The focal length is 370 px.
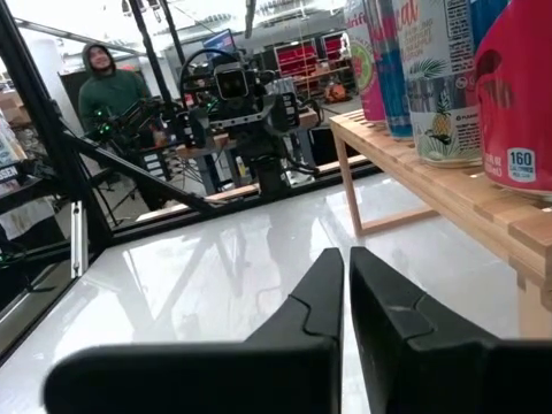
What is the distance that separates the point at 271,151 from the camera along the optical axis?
0.73 meters

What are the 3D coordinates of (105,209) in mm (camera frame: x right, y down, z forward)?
(-370, 6, 849)

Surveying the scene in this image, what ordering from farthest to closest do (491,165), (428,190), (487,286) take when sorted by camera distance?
(487,286) > (428,190) > (491,165)

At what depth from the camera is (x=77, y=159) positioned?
0.75m

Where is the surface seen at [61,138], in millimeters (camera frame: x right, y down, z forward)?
(-396, -127, 729)

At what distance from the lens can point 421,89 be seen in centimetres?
18.7

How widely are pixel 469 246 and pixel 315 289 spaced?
16.18 inches

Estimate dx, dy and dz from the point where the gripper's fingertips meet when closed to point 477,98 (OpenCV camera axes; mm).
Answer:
(61, -62, 36)

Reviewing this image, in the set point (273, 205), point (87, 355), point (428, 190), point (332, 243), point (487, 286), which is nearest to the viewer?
point (87, 355)

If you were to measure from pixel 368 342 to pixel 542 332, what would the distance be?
94 millimetres

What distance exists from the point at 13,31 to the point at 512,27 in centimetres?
80.1

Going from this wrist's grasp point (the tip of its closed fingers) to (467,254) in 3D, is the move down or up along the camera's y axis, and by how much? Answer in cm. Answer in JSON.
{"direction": "down", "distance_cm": 3.6}

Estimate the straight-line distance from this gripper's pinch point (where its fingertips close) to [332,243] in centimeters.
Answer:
42.9

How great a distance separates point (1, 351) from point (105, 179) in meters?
0.39

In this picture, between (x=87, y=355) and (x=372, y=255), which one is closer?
(x=87, y=355)

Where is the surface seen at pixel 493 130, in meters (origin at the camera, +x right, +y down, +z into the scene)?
(0.084, -0.030, 0.138)

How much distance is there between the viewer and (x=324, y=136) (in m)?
2.70

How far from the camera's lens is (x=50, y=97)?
72.2cm

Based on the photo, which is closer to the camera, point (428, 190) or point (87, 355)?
point (87, 355)

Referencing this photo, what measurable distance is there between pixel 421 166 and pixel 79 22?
4450mm

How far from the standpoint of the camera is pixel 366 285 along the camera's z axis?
8.2cm

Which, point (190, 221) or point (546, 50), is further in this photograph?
point (190, 221)

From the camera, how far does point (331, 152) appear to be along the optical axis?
8.983ft

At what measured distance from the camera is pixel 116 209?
89.1cm

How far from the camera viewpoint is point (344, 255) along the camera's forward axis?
485mm

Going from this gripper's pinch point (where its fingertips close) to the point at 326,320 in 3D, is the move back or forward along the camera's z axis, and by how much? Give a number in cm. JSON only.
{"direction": "back", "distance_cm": 4.3}

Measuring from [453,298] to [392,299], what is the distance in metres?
0.33
